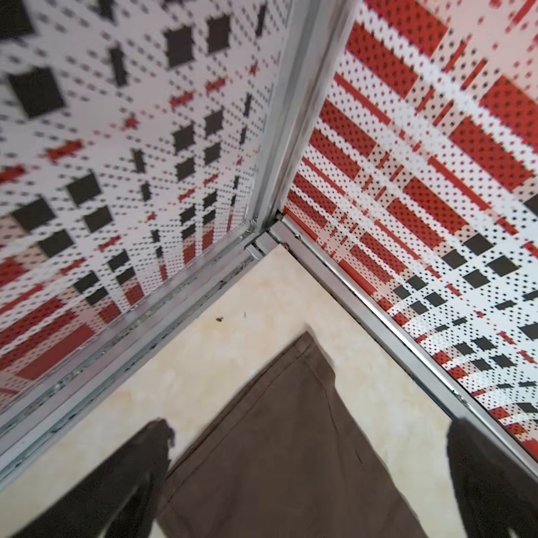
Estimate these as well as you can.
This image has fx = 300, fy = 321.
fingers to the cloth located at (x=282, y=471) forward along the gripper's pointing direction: 0.127 m
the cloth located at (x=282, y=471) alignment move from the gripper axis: Left by 0.025 m and down by 0.231 m
